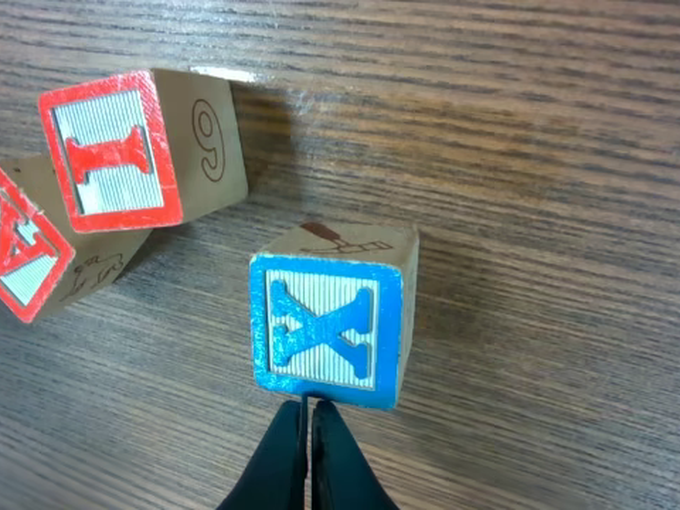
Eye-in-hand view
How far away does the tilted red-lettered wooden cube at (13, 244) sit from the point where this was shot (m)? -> It's roughly 0.103 m from the lens.
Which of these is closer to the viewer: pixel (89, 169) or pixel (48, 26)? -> Pixel (89, 169), I think.
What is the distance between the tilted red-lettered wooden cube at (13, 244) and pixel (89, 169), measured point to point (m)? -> Around 0.033 m, point to point.
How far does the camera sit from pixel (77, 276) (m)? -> 0.109 m or so.
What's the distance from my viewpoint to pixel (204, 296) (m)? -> It's about 0.130 m away.
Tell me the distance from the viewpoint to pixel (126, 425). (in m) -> Roughly 0.153 m from the viewpoint.
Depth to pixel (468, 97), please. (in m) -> Roughly 0.098 m from the viewpoint.
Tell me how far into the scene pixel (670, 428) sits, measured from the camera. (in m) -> The camera is 0.107 m from pixel (670, 428).
